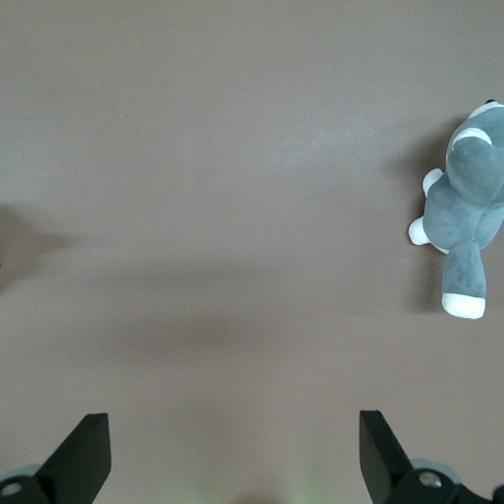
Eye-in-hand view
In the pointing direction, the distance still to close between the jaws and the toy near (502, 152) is 0.317 metres.
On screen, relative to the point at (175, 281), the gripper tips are lower.
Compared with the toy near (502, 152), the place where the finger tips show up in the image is lower.
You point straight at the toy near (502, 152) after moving 0.279 metres to the right and 0.147 metres up.
